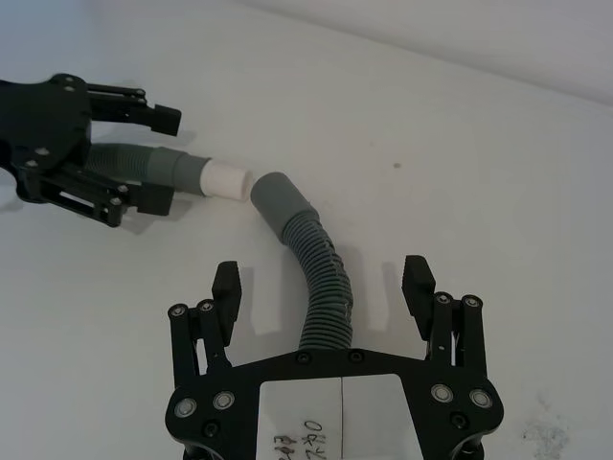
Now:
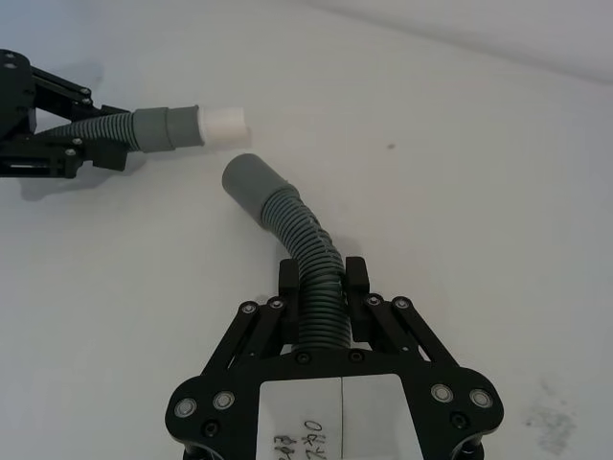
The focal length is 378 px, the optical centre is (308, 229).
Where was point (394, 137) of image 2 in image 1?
[400, 157]
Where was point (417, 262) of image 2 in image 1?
hidden
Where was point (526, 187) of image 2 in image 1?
[526, 207]
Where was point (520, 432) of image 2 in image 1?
[516, 444]
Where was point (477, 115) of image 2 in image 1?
[480, 137]
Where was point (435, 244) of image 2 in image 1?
[437, 261]
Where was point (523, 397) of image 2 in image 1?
[520, 410]
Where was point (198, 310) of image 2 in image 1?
hidden
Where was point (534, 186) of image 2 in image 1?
[535, 206]
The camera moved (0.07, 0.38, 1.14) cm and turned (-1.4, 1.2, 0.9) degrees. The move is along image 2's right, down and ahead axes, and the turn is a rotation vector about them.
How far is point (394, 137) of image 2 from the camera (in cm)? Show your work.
Match in image 1: (400, 157)
Lens distortion: small
With the camera's turn undone = (400, 157) rotated by (1.4, -1.2, -0.9) degrees = (391, 146)
Shift in y = 146 − 137 = 9 px, too small to triangulate
Estimated depth ≈ 24.3 cm
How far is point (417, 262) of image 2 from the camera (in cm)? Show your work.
Match in image 1: hidden, so can't triangulate
Estimated depth ≈ 19.6 cm
